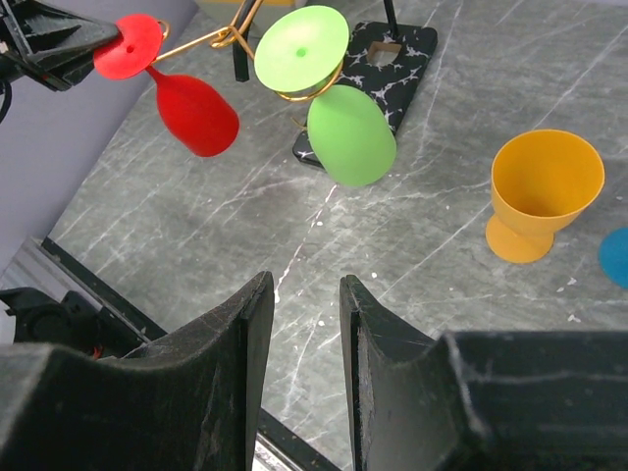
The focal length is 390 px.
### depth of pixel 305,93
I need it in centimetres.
28.1

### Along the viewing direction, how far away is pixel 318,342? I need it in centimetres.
50.5

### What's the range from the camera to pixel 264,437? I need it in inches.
19.3

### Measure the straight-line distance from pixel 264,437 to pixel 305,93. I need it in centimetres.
42.3

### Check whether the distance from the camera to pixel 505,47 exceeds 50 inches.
No

